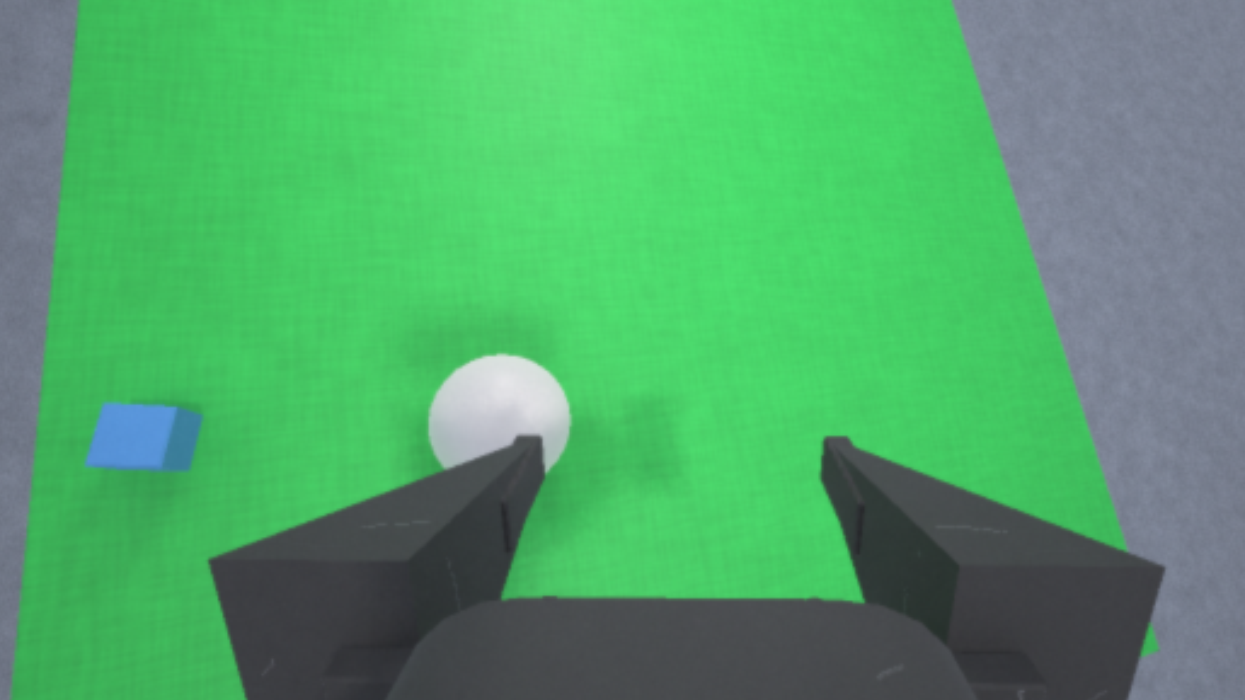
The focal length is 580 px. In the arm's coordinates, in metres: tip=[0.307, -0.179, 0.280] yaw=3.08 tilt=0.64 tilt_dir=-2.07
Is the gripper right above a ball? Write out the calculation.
Ball: at (497, 410)
Spot straight below the gripper: (582, 485)
Gap right in the image: about -0.048 m
Gap up in the image: about 0.029 m
Image right, in the arm's axes = (cos(yaw), sin(yaw)) = (cos(3.08), sin(3.08)) = (-0.998, 0.062)
Image up, in the arm's axes = (-sin(yaw), cos(yaw)) = (-0.062, -0.998)
Move = gap right * image right + gap up * image up = -0.048 * (-0.998, 0.062) + 0.029 * (-0.062, -0.998) = (0.046, -0.032) m
Target = tip + move = (0.307, -0.179) + (0.046, -0.032) = (0.353, -0.211) m
Length of the move = sqrt(0.046^2 + (-0.032)^2) = 0.056 m
Lined up (within 0.02 m)? 0.056 >= 0.02, so no
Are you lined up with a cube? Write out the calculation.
Cube: at (144, 437)
Spot straight below the gripper: (582, 485)
Gap right in the image: about -0.192 m
Gap up in the image: about 0.016 m
Image right, in the arm's axes = (cos(yaw), sin(yaw)) = (cos(3.08), sin(3.08)) = (-0.998, 0.062)
Image up, in the arm's axes = (-sin(yaw), cos(yaw)) = (-0.062, -0.998)
Move = gap right * image right + gap up * image up = -0.192 * (-0.998, 0.062) + 0.016 * (-0.062, -0.998) = (0.191, -0.028) m
Target = tip + move = (0.307, -0.179) + (0.191, -0.028) = (0.498, -0.207) m
Length of the move = sqrt(0.191^2 + (-0.028)^2) = 0.193 m
Lined up (within 0.02 m)? 0.193 >= 0.02, so no
